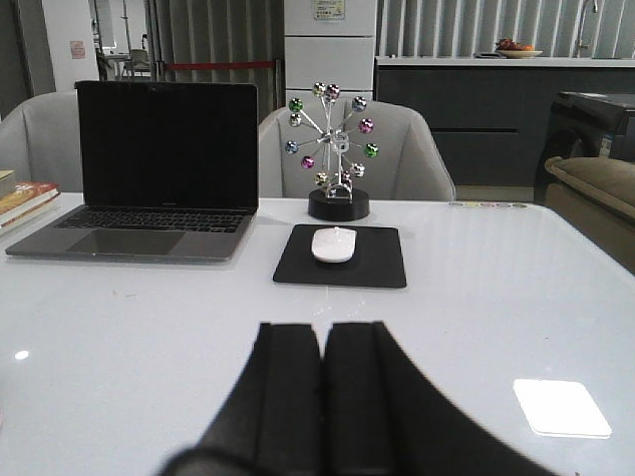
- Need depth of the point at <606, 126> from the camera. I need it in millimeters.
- roughly 1722 mm
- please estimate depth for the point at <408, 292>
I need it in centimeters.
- roughly 58 cm
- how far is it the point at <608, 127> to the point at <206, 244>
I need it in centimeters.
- roughly 159 cm
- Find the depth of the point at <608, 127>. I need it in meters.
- roughly 1.71 m
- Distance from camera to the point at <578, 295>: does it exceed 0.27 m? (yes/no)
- yes
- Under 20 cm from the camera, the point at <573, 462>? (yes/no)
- no
